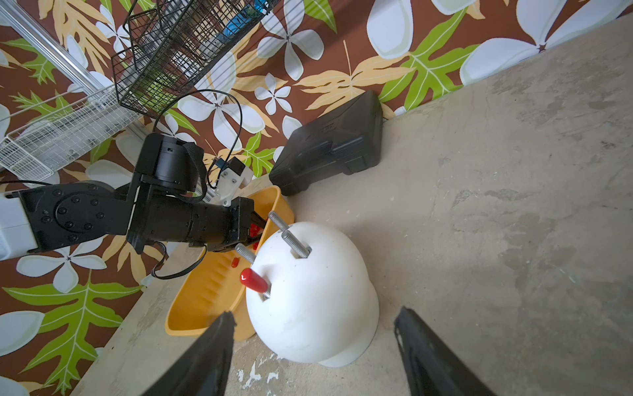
Q: How far away does pixel column 539, row 229 sit from the point where this was shot? Roughly is fine.
A: 20cm.
Q: camera to pixel column 89, row 16 distance pls
Roughly is fine.
A: 53cm.
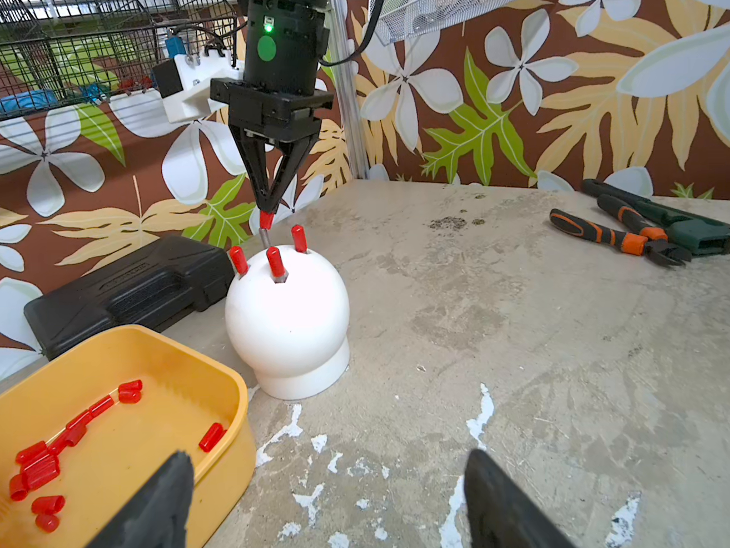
Q: How far away does pixel column 572, row 276 sit from the point where this was shot? Roughly is fine.
A: 44cm.
Q: camera to pixel column 576, row 402 distance pls
Roughly is fine.
A: 30cm.
